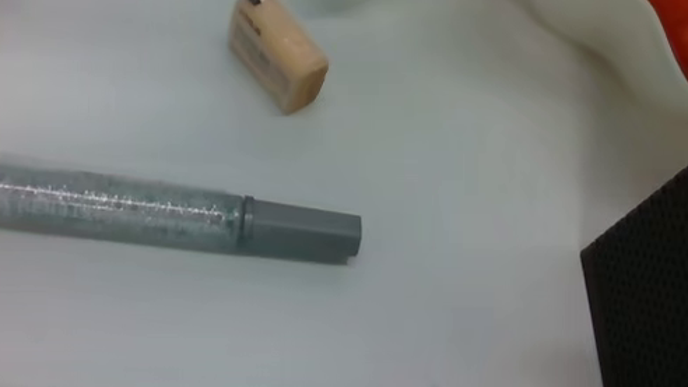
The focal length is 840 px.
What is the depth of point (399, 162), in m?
0.253
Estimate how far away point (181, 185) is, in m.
0.223
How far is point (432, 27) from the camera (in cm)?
28.4
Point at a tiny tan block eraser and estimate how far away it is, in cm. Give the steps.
Position in the image: (269, 41)
Endpoints: (236, 1), (316, 97)
Size in pixels = √((316 - 236)² + (97 - 1)²) = 125 px
True size ≈ 3.6 cm
Depth = focal length × true size / size in pixels = 840 × 3.6 / 125 = 24.2 cm
